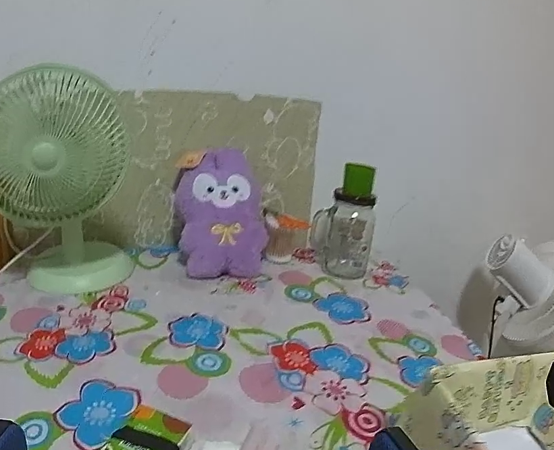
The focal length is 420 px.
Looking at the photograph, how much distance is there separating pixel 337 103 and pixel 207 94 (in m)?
0.236

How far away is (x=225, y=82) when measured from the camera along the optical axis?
69.1 cm

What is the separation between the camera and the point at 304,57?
0.710 meters

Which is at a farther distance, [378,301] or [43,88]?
[378,301]

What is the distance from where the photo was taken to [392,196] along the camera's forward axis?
83.5 centimetres

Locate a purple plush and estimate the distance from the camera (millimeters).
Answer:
[221,226], 631 millimeters

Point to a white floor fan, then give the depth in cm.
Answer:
[536,286], 76.8 cm

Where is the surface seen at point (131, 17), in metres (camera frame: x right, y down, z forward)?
(-0.222, -0.362, 0.614)

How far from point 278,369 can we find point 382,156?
51.7cm

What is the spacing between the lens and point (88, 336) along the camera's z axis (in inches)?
17.59

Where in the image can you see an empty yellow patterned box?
(488, 442)

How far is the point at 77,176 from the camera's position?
466 mm

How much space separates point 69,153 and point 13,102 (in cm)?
9.8

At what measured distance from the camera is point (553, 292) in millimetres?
756

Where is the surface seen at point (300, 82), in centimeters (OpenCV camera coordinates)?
(5.1, -25.7, 72.4)

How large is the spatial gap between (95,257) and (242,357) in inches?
12.36

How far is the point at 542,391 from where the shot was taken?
352mm

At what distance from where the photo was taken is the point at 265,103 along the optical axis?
72.1 centimetres

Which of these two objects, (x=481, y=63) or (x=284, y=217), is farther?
(x=481, y=63)

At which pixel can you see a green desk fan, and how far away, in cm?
[53,171], 44.4 cm

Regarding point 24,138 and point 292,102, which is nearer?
point 24,138
